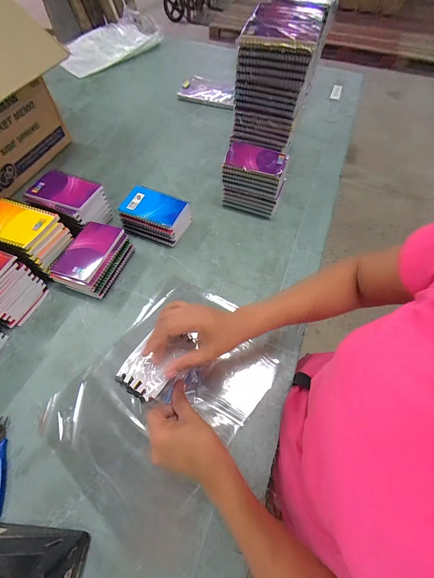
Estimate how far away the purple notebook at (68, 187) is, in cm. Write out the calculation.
Endpoints: (24, 197), (102, 187)
Physical size ~ 16.5 cm
Size in the image = sqrt((102 - 24)**2 + (197 - 187)**2) = 79 px
Focal length ~ 250 px
Distance = focal length * physical size / size in the image = 250 * 16.5 / 79 = 52.2 cm
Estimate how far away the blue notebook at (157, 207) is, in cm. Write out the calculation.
Endpoints: (125, 198), (179, 215)
Physical size ~ 12.3 cm
Size in the image = sqrt((179 - 125)**2 + (215 - 198)**2) = 57 px
Distance = focal length * physical size / size in the image = 250 * 12.3 / 57 = 53.9 cm
